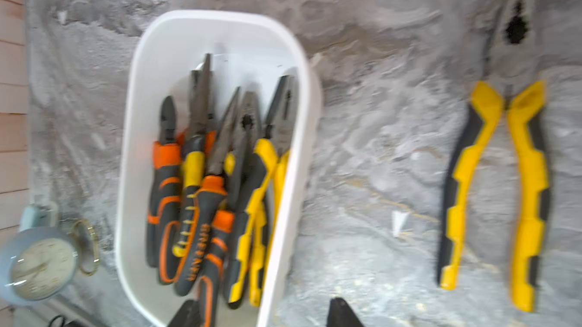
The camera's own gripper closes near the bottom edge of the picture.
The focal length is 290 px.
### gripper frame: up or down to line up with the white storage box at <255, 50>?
up

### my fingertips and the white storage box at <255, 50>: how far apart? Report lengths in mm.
216

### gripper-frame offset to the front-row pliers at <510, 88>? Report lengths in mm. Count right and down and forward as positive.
(+139, -43, +104)

